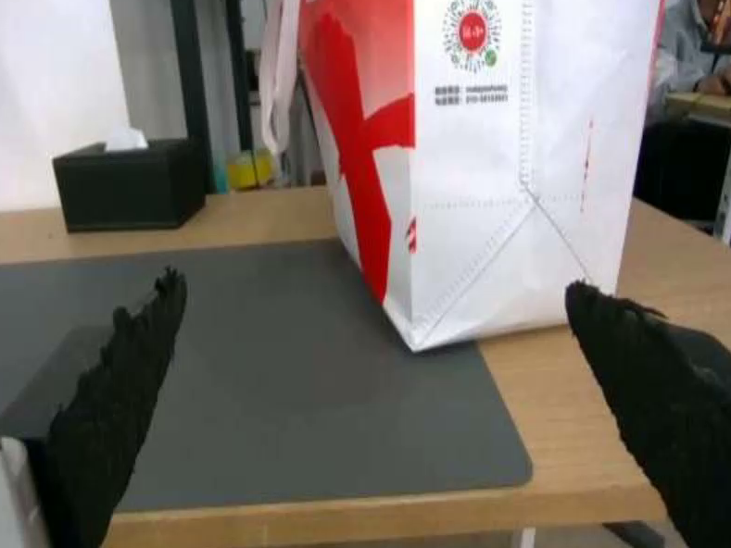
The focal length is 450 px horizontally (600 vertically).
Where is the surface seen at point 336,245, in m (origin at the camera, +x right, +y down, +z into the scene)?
(-0.042, -0.030, 0.620)

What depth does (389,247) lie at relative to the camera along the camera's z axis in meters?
0.389

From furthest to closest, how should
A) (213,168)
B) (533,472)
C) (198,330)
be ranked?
(213,168)
(198,330)
(533,472)

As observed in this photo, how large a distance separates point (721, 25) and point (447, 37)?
5.038ft

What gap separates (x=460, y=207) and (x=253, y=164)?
0.835m

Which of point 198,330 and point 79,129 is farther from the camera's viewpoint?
point 79,129

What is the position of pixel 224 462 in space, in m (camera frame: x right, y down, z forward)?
(-0.102, 0.101, 0.315)

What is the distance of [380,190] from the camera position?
38.1 centimetres

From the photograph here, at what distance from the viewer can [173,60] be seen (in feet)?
3.345

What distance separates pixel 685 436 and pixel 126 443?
0.364ft

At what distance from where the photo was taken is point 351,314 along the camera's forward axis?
0.472 metres

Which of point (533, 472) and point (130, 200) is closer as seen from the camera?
point (533, 472)

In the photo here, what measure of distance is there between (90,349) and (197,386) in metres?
0.320

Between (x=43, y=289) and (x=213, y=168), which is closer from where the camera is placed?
(x=43, y=289)

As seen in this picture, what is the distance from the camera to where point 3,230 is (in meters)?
0.757

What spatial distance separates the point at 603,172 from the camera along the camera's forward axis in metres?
0.392

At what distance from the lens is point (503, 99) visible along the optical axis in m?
0.362

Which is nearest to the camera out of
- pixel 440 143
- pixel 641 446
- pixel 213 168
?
pixel 641 446

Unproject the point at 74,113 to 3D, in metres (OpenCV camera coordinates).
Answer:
(-0.560, -0.232, 0.833)

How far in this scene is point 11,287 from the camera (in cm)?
55.7

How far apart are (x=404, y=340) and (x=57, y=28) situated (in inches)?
31.42

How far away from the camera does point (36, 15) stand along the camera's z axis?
78.5 centimetres

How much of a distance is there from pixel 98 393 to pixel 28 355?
1.510ft
